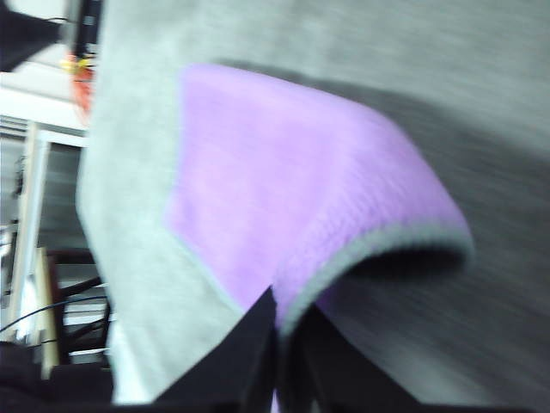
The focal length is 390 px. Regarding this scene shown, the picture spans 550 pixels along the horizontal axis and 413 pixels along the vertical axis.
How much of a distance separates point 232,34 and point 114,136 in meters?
0.306

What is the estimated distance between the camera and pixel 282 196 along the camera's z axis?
0.178 meters

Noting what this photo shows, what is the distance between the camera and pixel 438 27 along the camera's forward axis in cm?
12.3

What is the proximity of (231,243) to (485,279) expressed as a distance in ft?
0.441

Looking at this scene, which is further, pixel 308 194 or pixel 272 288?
pixel 308 194

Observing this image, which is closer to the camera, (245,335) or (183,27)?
(245,335)

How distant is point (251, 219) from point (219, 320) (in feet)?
0.247

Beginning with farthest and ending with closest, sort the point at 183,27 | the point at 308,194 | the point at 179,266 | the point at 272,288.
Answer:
the point at 183,27
the point at 179,266
the point at 308,194
the point at 272,288

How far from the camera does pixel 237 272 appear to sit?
0.673ft

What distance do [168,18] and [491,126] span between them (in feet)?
1.084

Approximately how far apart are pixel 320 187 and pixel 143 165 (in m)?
0.276

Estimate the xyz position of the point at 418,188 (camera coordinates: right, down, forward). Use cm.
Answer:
(3.8, -0.5, 10.8)

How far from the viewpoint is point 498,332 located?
0.102 m

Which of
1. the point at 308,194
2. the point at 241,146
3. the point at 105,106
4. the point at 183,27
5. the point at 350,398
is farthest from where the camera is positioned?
the point at 105,106

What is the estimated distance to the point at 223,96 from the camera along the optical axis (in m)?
0.215

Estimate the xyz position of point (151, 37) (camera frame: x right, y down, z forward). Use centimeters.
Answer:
(-13.1, -16.9, 39.3)

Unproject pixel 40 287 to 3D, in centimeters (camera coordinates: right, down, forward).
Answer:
(-64.9, 22.1, 105.0)

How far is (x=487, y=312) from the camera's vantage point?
10.5cm

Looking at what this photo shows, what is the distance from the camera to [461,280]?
11.2 centimetres

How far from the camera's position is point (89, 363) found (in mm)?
411

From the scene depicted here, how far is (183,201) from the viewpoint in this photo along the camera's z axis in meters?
0.264

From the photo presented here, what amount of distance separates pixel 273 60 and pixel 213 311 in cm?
15.1

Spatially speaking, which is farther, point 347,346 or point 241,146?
point 241,146
